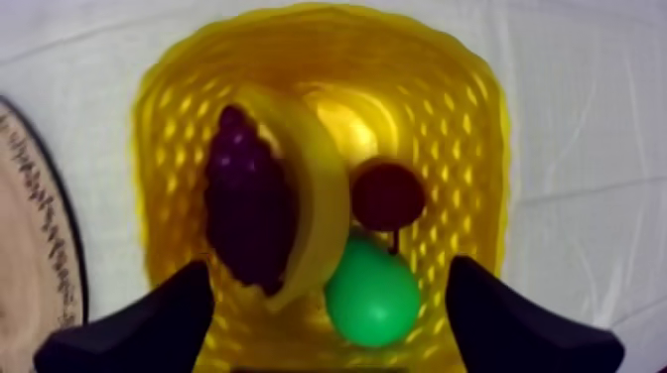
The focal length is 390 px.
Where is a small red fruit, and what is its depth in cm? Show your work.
Position in the image: (390, 193)
Edges: (353, 180), (414, 220)
Size in the image = sqrt((414 - 353)**2 + (220 - 180)**2) = 73 px
True size ~ 4.6 cm
Distance = focal length * true size / size in the image = 390 * 4.6 / 73 = 24.6 cm
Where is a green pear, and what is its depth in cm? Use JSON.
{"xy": [372, 298], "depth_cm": 22.6}
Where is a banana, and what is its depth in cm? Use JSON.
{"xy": [316, 203], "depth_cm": 22.6}
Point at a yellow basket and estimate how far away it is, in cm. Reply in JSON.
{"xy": [174, 119], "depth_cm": 17.4}
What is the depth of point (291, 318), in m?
0.251
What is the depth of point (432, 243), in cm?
25.0
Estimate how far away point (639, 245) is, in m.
0.325
